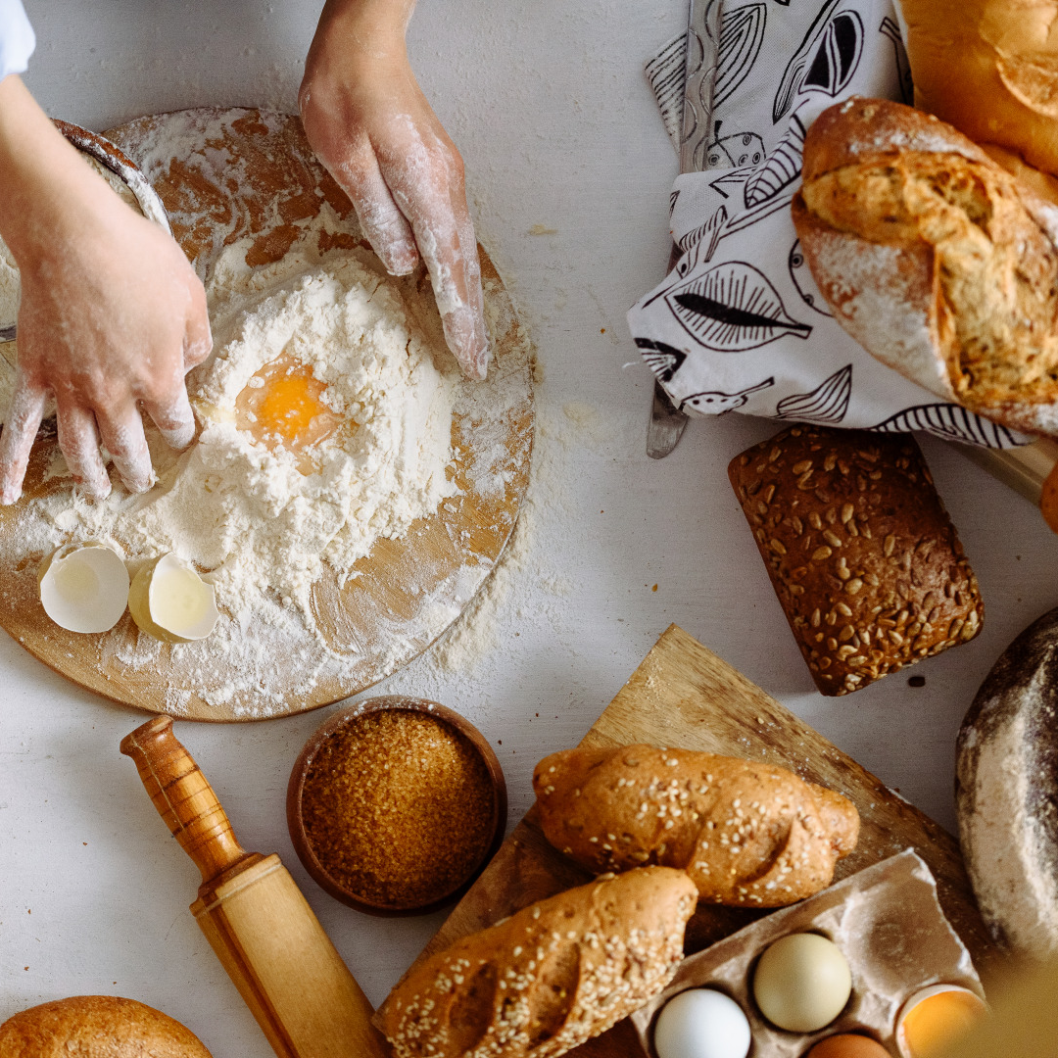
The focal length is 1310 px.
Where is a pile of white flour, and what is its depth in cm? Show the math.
Position in the image: (264, 482)
Edges: (179, 672), (379, 268)
Span in the image = √((379 - 179)² + (672 - 268)²) = 451 px
Real span ≈ 23.0 cm
Distance = focal length · real span / span in the image = 1310 · 23.0 / 451 = 66.8 cm
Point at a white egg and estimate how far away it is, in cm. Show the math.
Position in the image: (802, 983)
Edges: (775, 1024), (829, 941)
Span in the image = √((829 - 775)² + (1024 - 941)²) = 99 px
Real span ≈ 4.5 cm
Distance = focal length · real span / span in the image = 1310 · 4.5 / 99 = 59.5 cm
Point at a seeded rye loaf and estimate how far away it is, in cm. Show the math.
Position in the image: (857, 550)
Edges: (785, 429), (918, 657)
Span in the image = √((918 - 785)² + (657 - 429)²) = 264 px
Real span ≈ 13.1 cm
Distance = focal length · real span / span in the image = 1310 · 13.1 / 264 = 65.0 cm
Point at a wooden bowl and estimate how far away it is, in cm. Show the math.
Position in the image: (343, 723)
Edges: (297, 851), (490, 747)
Span in the image = √((490 - 297)² + (851 - 747)²) = 219 px
Real span ≈ 11.0 cm
Distance = focal length · real span / span in the image = 1310 · 11.0 / 219 = 65.8 cm
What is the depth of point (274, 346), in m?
0.656
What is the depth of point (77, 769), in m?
0.697
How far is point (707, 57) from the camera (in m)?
0.702
